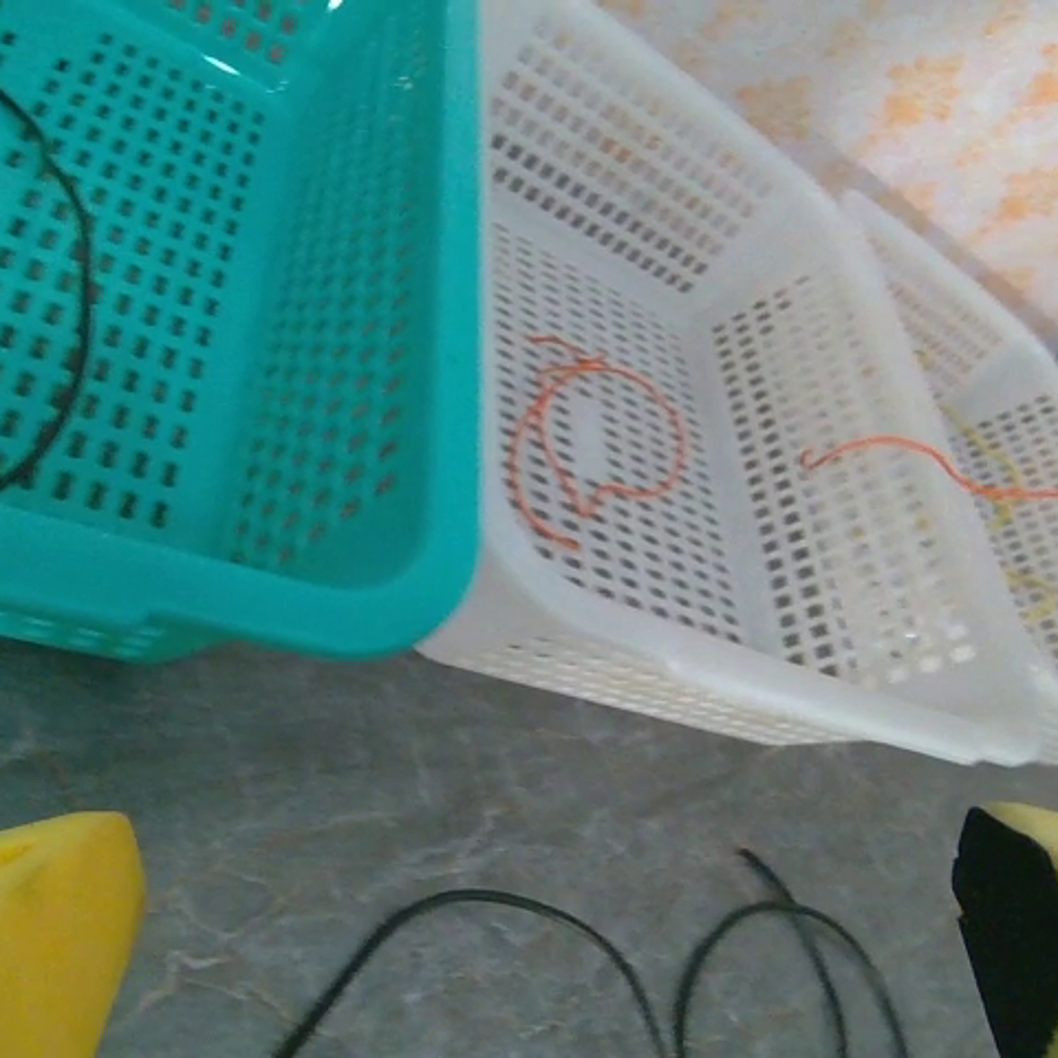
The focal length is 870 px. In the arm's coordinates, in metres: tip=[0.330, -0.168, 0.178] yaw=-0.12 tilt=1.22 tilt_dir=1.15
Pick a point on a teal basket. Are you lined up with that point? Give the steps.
Teal basket: pixel (258, 474)
Going straight down, the gripper lands at: (103, 1032)
Gap right in the image ≈ -0.007 m, after correcting for the viewing angle (in raw pixels, the point is right of the landing spot)
Gap up in the image ≈ 0.140 m
Image right, in the arm's axes = (cos(yaw), sin(yaw)) = (cos(-0.12), sin(-0.12)) = (0.993, -0.120)
Image up, in the arm's axes = (-sin(yaw), cos(yaw)) = (0.120, 0.993)
Move = gap right * image right + gap up * image up = -0.007 * (0.993, -0.120) + 0.140 * (0.120, 0.993) = (0.010, 0.140) m
Goal = tip + move = (0.330, -0.168) + (0.010, 0.140) = (0.340, -0.028) m
Distance to move = sqrt(0.010^2 + 0.140^2) = 0.140 m
Lined up (within 0.02 m)? 0.140 >= 0.02, so no
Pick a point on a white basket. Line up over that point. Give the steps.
White basket: pixel (776, 600)
Going straight down, the gripper lands at: (103, 1032)
Gap right in the image ≈ 0.249 m
Gap up in the image ≈ 0.201 m
Image right, in the arm's axes = (cos(yaw), sin(yaw)) = (cos(-0.12), sin(-0.12)) = (0.993, -0.120)
Image up, in the arm's axes = (-sin(yaw), cos(yaw)) = (0.120, 0.993)
Move = gap right * image right + gap up * image up = 0.249 * (0.993, -0.120) + 0.201 * (0.120, 0.993) = (0.271, 0.170) m
Goal = tip + move = (0.330, -0.168) + (0.271, 0.170) = (0.601, 0.002) m
Distance to move = sqrt(0.271^2 + 0.170^2) = 0.320 m
Lined up before moving (within 0.02 m)? 0.320 >= 0.02, so no
